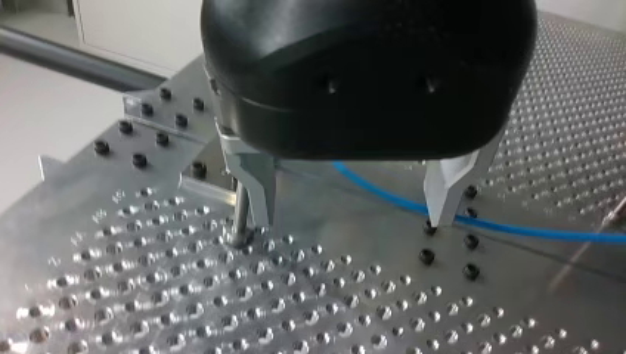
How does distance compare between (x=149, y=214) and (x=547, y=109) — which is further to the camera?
(x=547, y=109)

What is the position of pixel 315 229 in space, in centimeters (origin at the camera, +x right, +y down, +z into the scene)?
(-0.1, 2.9, 30.6)

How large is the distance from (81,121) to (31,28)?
27.02 inches

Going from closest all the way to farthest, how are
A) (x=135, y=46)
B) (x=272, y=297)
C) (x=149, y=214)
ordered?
(x=272, y=297), (x=149, y=214), (x=135, y=46)

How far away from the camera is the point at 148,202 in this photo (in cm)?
29.6

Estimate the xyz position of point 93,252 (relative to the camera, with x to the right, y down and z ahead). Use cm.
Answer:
(-12.7, 3.8, 25.8)

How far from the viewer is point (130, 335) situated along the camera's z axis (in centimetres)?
22.5

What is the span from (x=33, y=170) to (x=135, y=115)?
1147 millimetres

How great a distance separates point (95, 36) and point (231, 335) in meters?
1.85

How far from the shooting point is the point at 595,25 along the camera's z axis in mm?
878

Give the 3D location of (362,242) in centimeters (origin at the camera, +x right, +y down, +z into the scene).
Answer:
(3.1, 3.8, 30.5)

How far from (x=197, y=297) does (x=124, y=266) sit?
46 millimetres

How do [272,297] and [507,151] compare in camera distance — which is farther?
[507,151]

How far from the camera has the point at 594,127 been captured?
0.52 meters

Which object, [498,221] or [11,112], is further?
[11,112]

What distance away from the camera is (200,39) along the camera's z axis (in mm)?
1660

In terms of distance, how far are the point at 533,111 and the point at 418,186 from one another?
242mm

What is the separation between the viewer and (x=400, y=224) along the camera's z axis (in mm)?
327

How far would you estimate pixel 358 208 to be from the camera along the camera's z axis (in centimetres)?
33.1

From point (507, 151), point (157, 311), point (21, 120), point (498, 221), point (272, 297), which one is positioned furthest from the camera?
point (21, 120)

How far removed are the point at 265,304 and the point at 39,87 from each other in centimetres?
167.6

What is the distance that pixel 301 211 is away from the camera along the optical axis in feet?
1.04

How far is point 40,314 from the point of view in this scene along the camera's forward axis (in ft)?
0.74
